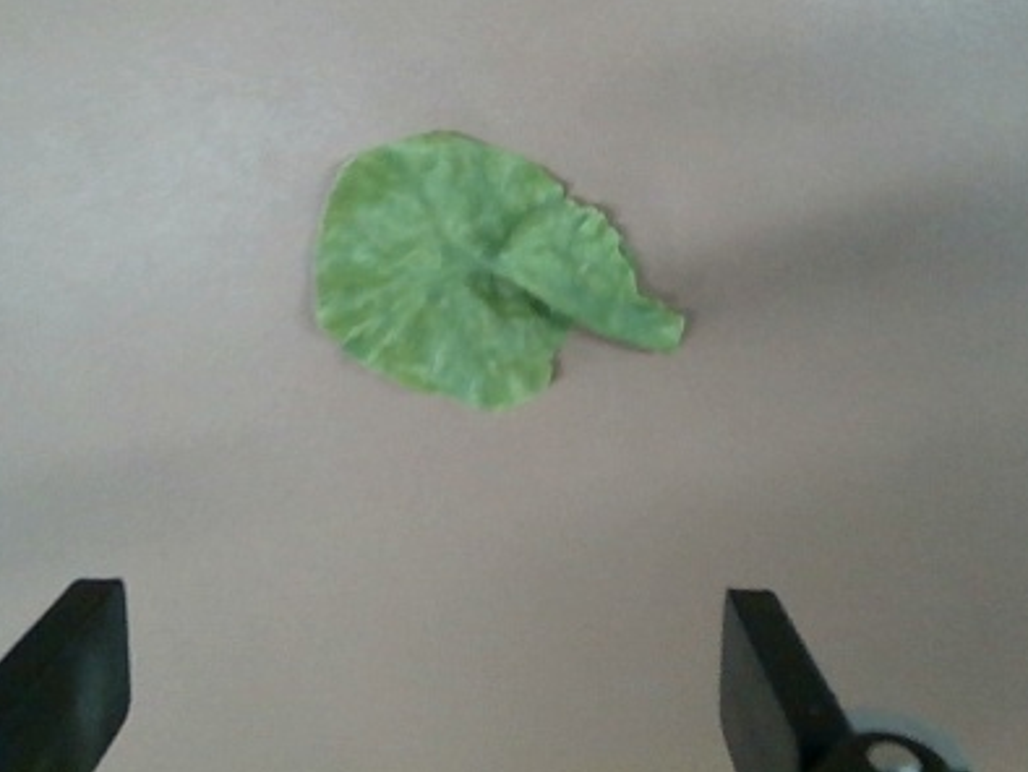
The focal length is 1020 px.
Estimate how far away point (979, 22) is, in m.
0.38
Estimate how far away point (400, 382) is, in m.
0.40
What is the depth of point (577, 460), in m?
0.41
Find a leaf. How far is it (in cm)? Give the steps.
Location: (457, 256)
Endpoints: (324, 219), (669, 348)
Size in the image = sqrt((669 - 324)^2 + (348 - 219)^2) = 368 px
Real size ≈ 14.4 cm
Depth = focal length * real size / size in the image = 1020 * 14.4 / 368 = 39.9 cm
